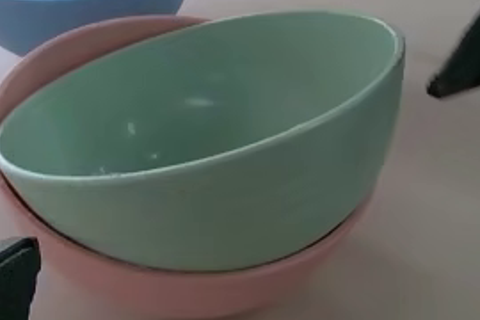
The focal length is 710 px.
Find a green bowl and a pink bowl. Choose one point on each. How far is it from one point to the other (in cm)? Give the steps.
Green bowl: pixel (235, 95), depth ≈ 26.1 cm
Pink bowl: pixel (152, 292), depth ≈ 19.4 cm
Offset across the image ≈ 6.9 cm
Depth offset = 26.1 - 19.4 = 6.7 cm
Distance = sqrt(offset across the image^2 + depth offset^2) = sqrt(6.9^2 + 6.7^2) = 9.6 cm
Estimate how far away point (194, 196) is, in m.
0.166
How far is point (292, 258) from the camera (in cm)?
19.3
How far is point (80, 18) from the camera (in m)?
0.325
